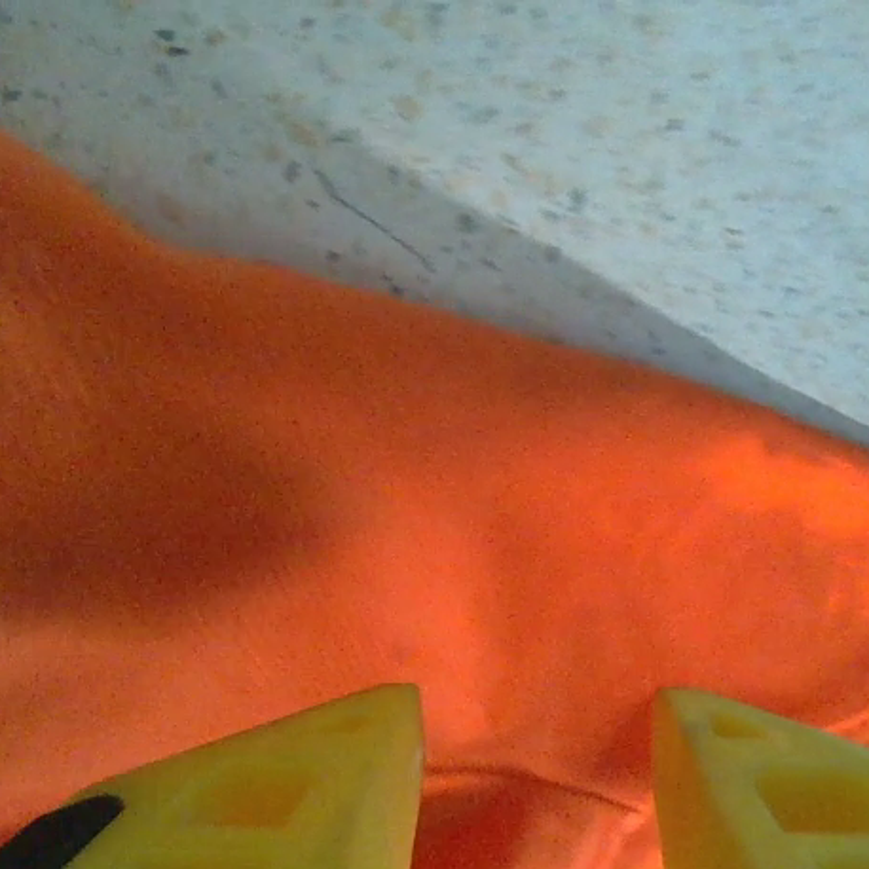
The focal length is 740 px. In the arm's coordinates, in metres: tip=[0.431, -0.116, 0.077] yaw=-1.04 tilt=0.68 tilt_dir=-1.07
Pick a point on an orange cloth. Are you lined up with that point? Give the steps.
Orange cloth: pixel (232, 494)
Where the gripper would land if it went straight down: (338, 529)
Gap right in the image ≈ -0.016 m
Gap up in the image ≈ 0.013 m
Image right, in the arm's axes = (cos(yaw), sin(yaw)) = (cos(-1.04), sin(-1.04)) = (0.506, -0.862)
Image up, in the arm's axes = (-sin(yaw), cos(yaw)) = (0.862, 0.506)
Move = gap right × image right + gap up × image up = -0.016 × (0.506, -0.862) + 0.013 × (0.862, 0.506) = (0.003, 0.020) m
New position = tip + move = (0.431, -0.116) + (0.003, 0.020) = (0.434, -0.096) m
Distance to move = √(0.003² + 0.020²) = 0.02022 m
Lined up (within 0.02 m)? 0.02022 ≥ 0.02, so no
